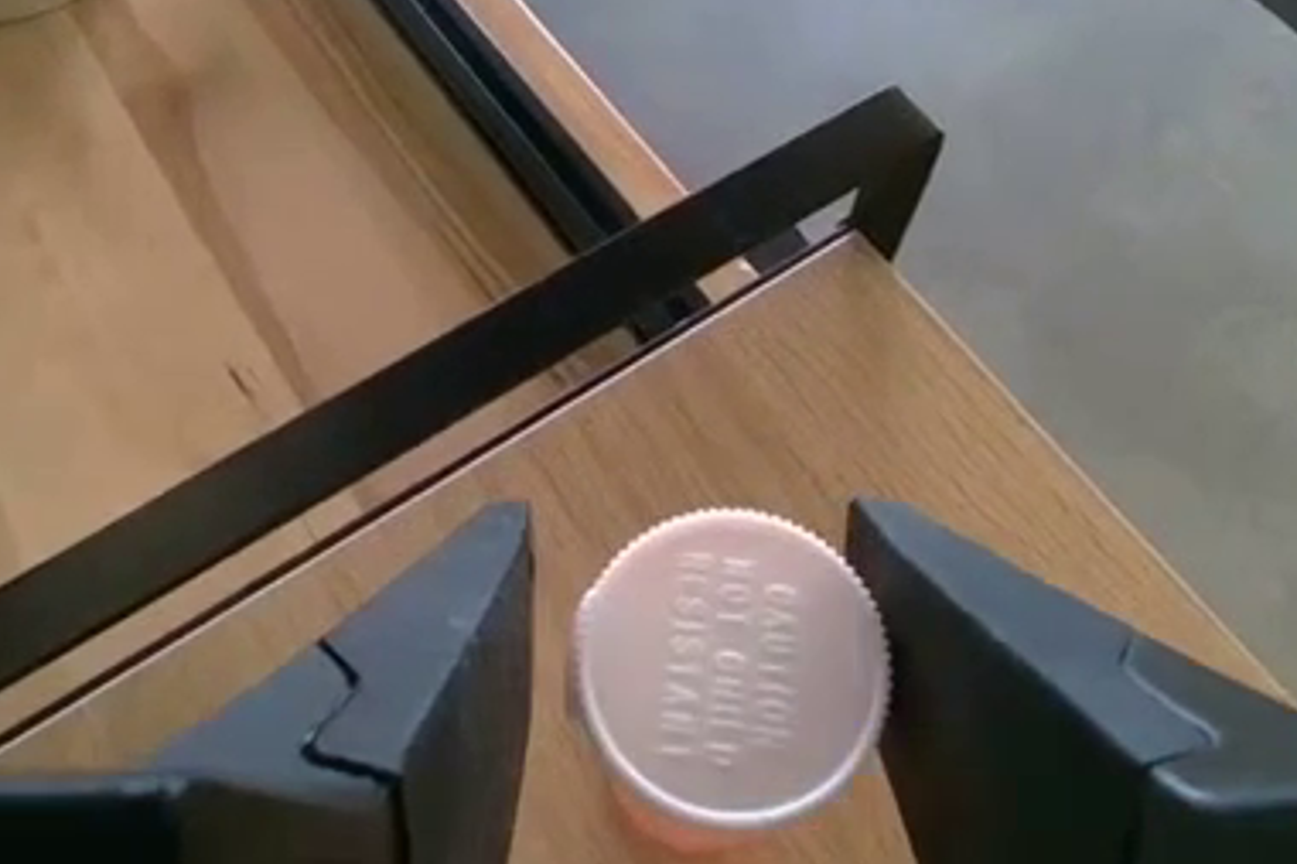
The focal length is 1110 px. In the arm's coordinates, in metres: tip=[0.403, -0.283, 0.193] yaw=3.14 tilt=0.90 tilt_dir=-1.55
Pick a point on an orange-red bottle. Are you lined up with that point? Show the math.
Orange-red bottle: pixel (732, 667)
Where the gripper would land if it went straight down: (710, 542)
Gap right in the image ≈ 0.000 m
Gap up in the image ≈ -0.016 m
Image right, in the arm's axes = (cos(yaw), sin(yaw)) = (cos(3.14), sin(3.14)) = (-1.000, 0.002)
Image up, in the arm's axes = (-sin(yaw), cos(yaw)) = (-0.002, -1.000)
Move = gap right · image right + gap up · image up = 0.000 · (-1.000, 0.002) + (-0.016) · (-0.002, -1.000) = (0.000, 0.016) m
Goal = tip + move = (0.403, -0.283) + (0.000, 0.016) = (0.403, -0.267) m
Length of the move = √(0.000² + 0.016²) = 0.016 m
Lined up (within 0.02 m)? 0.016 < 0.02, so yes
